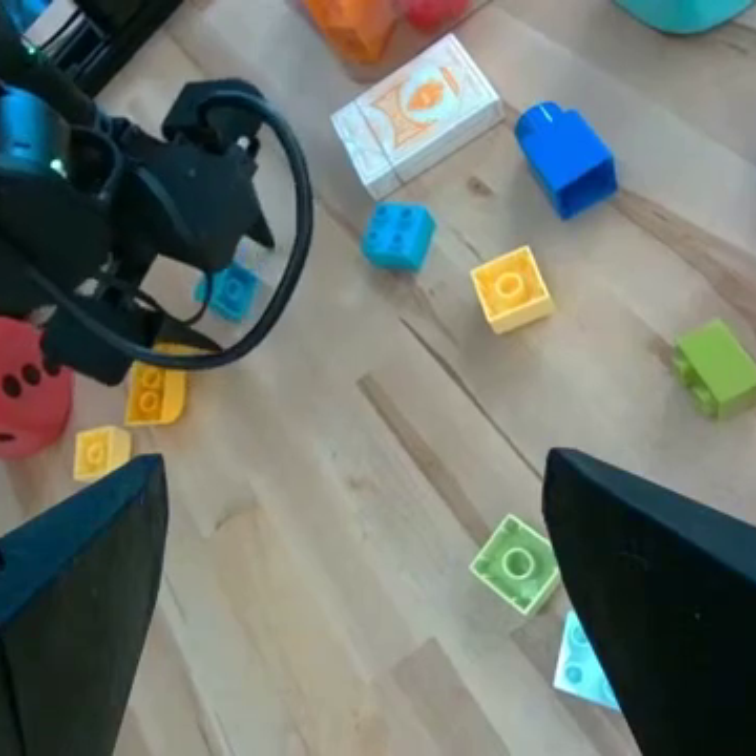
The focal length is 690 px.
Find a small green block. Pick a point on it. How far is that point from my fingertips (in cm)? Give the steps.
Where the fingertips would meet: pixel (371, 489), depth ≈ 10.9 cm
Small green block: pixel (515, 568), depth ≈ 30.6 cm
Forward = object depth − fingertip depth = 30.6 − 10.9 = 19.7 cm
Right of the fingertips ≈ 8.4 cm
Down from the fingertips ≈ 6.9 cm
Total distance = √(forward² + right² + down²) = √(19.7² + 8.4² + 6.9²) = 22.5 cm
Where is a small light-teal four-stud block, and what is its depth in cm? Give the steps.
Pixel: (400, 229)
Edge pixels: (364, 237), (431, 237)
Apparent size = 431 − 364 = 67 px
Actual size ≈ 3.8 cm
Distance = focal length × actual size ÷ apparent size = 690 × 3.8 ÷ 67 = 39.1 cm
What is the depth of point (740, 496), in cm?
28.7
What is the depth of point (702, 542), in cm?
7.3
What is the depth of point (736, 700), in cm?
6.7
